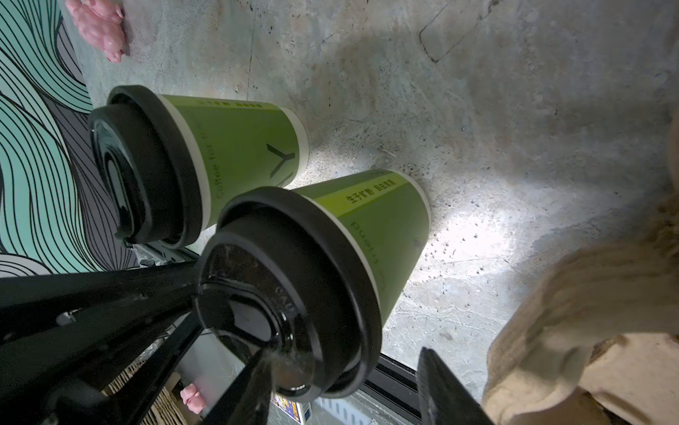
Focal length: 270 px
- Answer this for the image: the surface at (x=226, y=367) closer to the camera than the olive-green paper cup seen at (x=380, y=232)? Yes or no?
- Yes.
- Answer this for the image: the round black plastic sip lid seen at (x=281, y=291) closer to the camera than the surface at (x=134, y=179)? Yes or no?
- Yes.
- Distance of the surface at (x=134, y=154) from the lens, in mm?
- The surface at (x=134, y=154) sits about 128 mm away.
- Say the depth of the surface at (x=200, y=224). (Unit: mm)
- About 151 mm from the camera.
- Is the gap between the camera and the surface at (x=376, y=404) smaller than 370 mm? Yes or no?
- Yes.
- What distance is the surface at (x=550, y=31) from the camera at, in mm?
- Somewhere near 118 mm.
